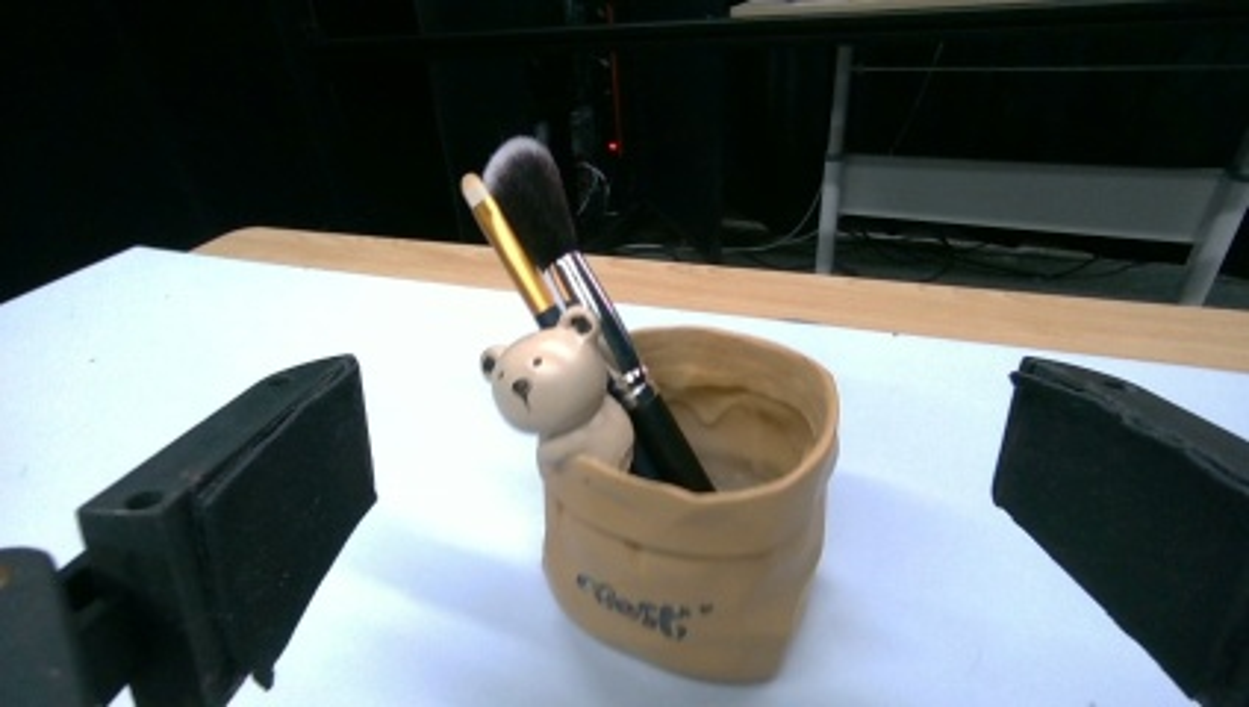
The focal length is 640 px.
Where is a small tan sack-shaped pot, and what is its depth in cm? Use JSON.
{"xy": [678, 567], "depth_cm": 15.0}
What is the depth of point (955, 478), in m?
0.237
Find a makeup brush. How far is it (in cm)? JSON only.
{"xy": [522, 172], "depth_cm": 17.6}
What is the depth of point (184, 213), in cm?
123.9
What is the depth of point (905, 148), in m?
1.494
